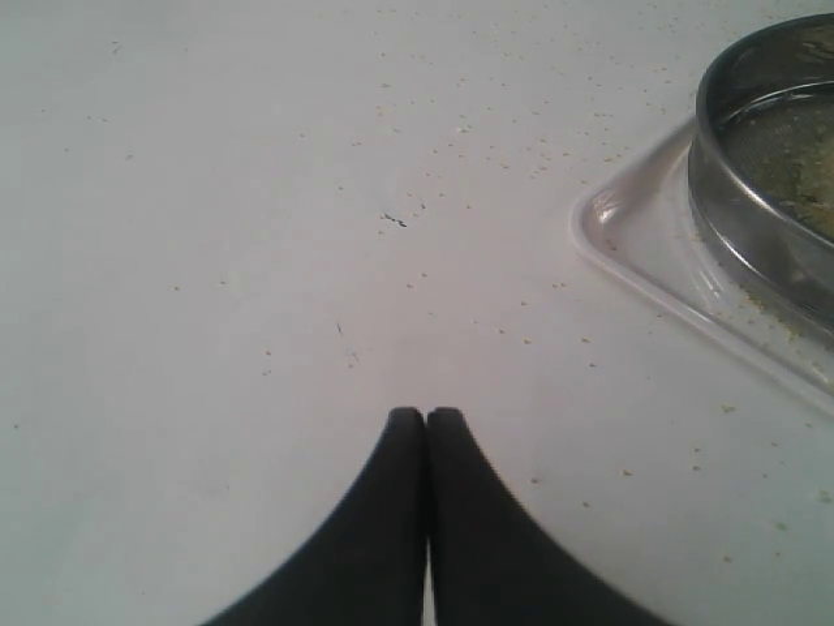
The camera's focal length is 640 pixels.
Tell me the sideways distance I'd have to cover to line up with the sieve seen at <762, 144>. Give it in inches. Format: JSON Count right as positive. Answer: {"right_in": 6.9}
After a 5 in push forward along its pointing axis, is the end effector still shy of the tray seen at <632, 227>? Format: JSON Answer: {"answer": true}
Looking at this frame, should the TCP go left to align with the tray seen at <632, 227>? Format: JSON Answer: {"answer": false}
How much reach is still needed along the approach axis to get level with the sieve seen at <762, 144>? Give it in inches. Format: JSON Answer: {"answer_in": 9.2}
